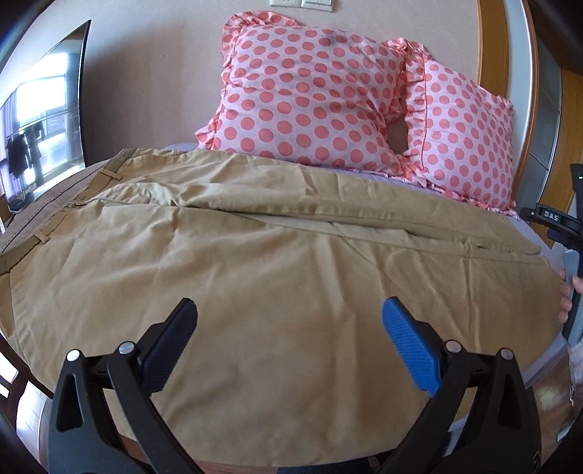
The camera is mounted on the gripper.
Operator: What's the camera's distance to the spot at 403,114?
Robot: 464 mm, roughly.
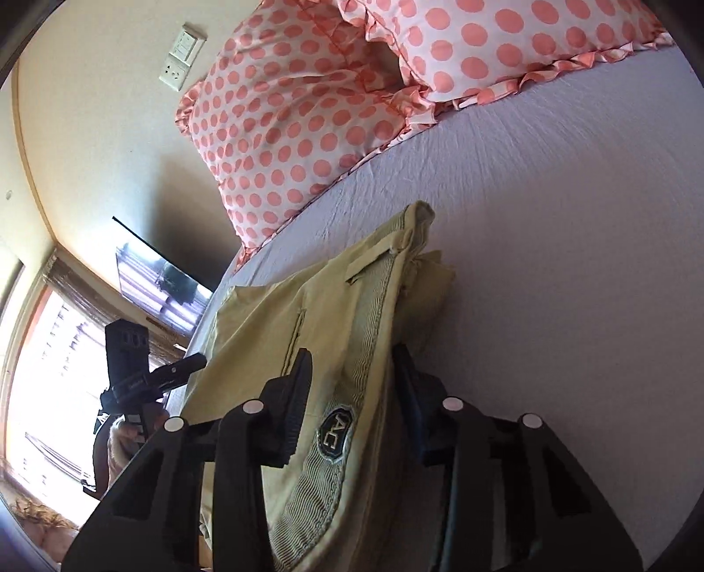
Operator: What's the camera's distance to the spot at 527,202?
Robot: 119 mm, roughly.
